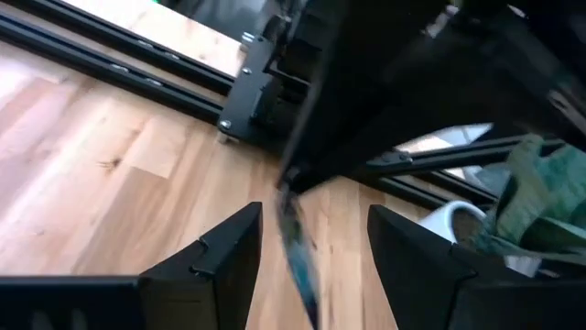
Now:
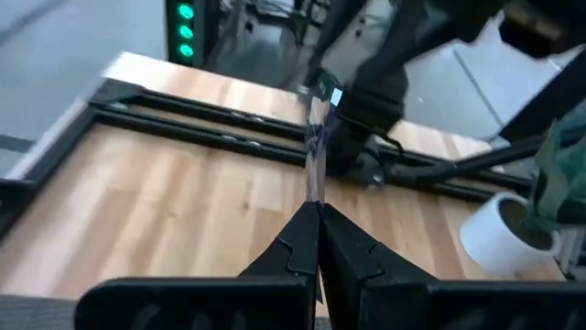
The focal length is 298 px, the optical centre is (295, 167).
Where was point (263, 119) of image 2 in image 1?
[180, 58]
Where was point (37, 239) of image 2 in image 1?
out of view
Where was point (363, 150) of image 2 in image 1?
[298, 117]
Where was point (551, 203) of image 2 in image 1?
[516, 220]
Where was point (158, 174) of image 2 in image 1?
out of view
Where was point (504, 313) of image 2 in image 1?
on the gripper
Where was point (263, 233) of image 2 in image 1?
[129, 202]
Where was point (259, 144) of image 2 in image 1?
[161, 85]
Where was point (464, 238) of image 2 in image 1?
hidden
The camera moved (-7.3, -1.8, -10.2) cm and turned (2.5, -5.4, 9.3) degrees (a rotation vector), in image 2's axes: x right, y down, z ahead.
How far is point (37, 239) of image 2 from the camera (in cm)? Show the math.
In image 1: out of view, so can't triangulate
Depth ~ 29.8 cm
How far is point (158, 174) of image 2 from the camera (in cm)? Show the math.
In image 1: out of view, so can't triangulate
Depth ~ 38.6 cm
